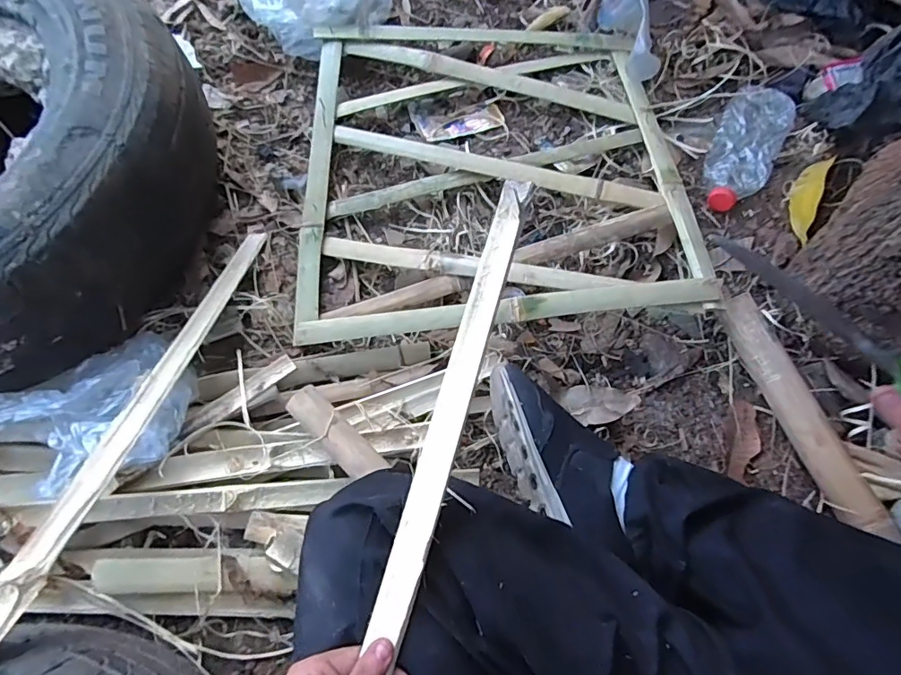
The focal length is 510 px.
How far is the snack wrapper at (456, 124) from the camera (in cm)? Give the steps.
Endpoints: (411, 122), (505, 124)
Physical size ≈ 14.4 cm
Apparent size = √((505 − 411)² + (124 − 122)²) = 94 px
Distance = focal length × physical size / apparent size = 510 × 14.4 / 94 = 78.1 cm
